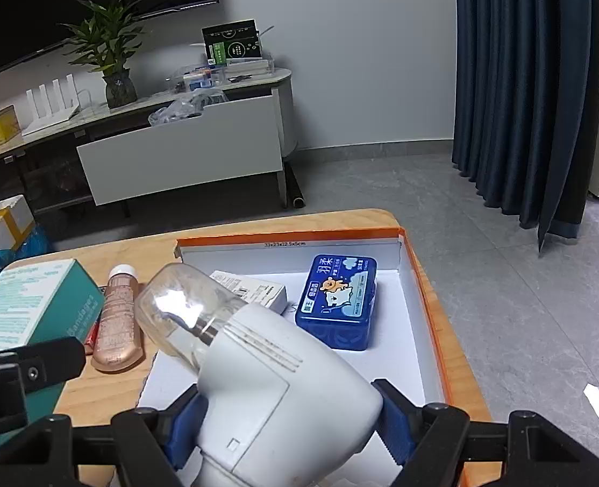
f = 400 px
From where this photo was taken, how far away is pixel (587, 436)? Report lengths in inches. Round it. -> I'd estimate 22 inches.
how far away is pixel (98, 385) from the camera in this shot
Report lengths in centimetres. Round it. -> Pixel (98, 385) sits about 30 centimetres away.
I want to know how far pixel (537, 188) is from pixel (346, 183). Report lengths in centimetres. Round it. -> That's roughly 72 centimetres.
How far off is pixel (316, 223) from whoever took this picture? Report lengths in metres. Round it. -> Roughly 0.50 metres.
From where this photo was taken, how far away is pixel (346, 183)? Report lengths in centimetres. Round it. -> Maybe 153 centimetres.
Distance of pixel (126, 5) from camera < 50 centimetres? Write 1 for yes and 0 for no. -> 0
